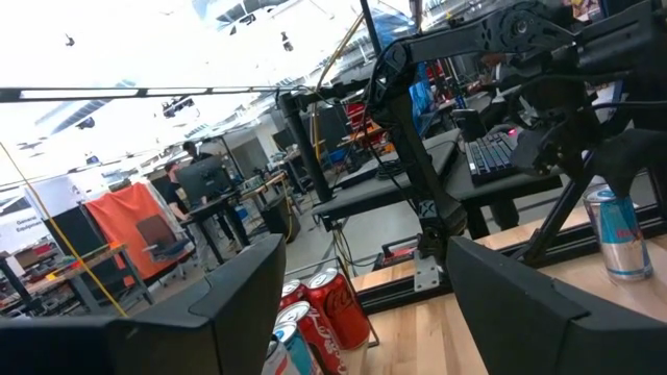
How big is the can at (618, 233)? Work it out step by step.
Actual span ≈ 14.1 cm
Opposite edges: (601, 184), (634, 279)
Apparent span = √((634 − 601)² + (279 − 184)²) = 101 px
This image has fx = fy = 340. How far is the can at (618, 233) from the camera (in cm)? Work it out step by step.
Depth = focal length × actual span ÷ apparent span = 340 × 14.1 ÷ 101 = 47.5 cm
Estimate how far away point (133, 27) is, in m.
3.363
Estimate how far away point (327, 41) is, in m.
4.706
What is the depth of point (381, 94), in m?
0.547
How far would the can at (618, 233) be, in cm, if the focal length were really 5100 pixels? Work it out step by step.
Depth = focal length × actual span ÷ apparent span = 5100 × 14.1 ÷ 101 = 712.0 cm
